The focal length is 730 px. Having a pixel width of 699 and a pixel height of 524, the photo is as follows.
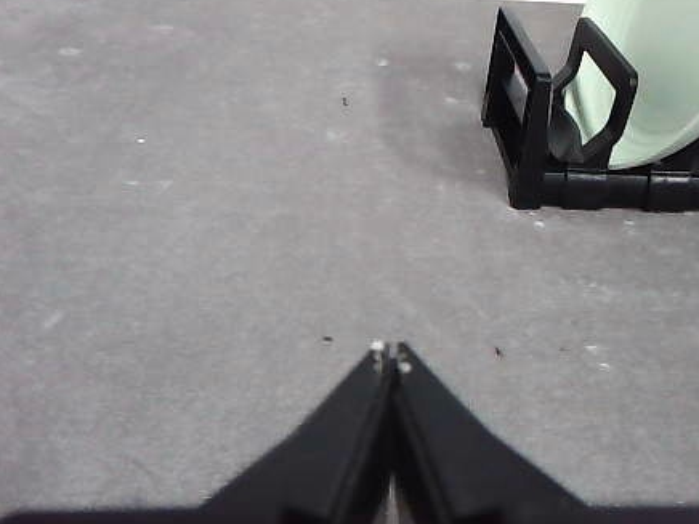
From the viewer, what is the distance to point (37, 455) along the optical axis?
25.7 centimetres

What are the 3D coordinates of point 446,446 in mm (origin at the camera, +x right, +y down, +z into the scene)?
(12, 23, 92)

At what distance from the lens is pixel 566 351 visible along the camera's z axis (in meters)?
0.307

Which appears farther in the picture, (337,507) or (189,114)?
(189,114)

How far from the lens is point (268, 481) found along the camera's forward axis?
85 millimetres

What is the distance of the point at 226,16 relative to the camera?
0.636 m

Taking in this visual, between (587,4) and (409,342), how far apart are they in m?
0.303

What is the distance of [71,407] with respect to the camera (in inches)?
10.81

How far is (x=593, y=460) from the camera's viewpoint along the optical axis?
0.262m

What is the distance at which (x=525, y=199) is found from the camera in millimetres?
399

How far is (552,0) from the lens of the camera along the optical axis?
2.419 feet

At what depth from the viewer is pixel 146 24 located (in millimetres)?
606

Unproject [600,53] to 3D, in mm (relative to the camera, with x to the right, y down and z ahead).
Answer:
(148, -123, 416)

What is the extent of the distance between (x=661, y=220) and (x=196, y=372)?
265mm

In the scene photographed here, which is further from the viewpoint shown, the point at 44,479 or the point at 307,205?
the point at 307,205

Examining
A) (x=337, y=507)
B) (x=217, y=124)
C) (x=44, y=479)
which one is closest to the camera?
(x=337, y=507)

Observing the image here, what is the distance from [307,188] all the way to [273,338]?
124 millimetres

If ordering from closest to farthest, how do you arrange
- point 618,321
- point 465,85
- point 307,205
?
point 618,321, point 307,205, point 465,85

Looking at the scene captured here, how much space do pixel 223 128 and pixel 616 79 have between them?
9.36 inches

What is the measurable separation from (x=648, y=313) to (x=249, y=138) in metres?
0.255

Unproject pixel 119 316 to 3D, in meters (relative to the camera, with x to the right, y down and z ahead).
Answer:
(-0.096, 0.023, 0.314)

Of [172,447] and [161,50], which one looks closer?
[172,447]

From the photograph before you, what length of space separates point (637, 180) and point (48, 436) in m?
0.316
